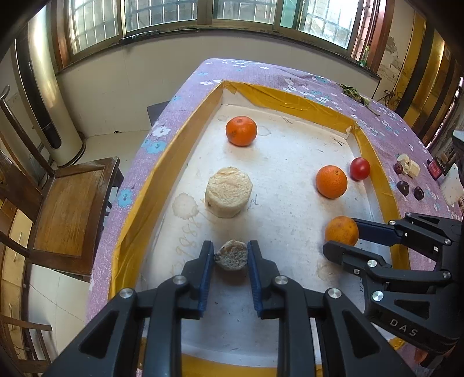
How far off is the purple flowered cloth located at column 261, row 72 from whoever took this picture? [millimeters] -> 355mm
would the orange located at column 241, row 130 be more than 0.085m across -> no
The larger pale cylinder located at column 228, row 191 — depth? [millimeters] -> 127mm
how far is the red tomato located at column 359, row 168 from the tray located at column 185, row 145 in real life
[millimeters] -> 205mm
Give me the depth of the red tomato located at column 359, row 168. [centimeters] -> 17.7cm
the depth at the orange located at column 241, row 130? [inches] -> 7.0in
